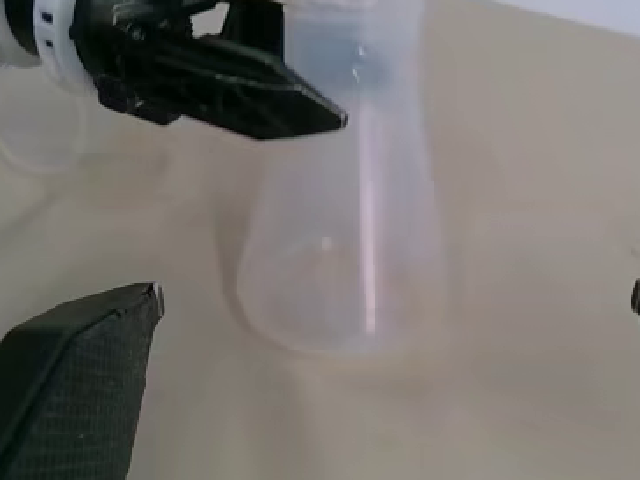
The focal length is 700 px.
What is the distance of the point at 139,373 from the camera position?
0.093 metres

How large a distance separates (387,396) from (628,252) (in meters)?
0.165

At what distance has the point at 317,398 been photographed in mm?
256

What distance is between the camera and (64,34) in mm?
251

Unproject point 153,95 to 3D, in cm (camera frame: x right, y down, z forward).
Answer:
(-5.8, -5.1, 25.0)

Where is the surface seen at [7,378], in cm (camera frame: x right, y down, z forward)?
(-3.0, 1.4, 6.9)

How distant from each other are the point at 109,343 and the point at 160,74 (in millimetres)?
176

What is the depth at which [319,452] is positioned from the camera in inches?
9.25

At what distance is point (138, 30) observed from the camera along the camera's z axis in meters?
0.244

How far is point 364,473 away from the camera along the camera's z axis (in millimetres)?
227

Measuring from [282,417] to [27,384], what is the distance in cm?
18.8

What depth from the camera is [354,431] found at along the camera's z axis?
0.242 metres

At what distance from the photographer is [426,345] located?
0.274 meters

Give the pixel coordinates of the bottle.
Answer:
(341, 247)
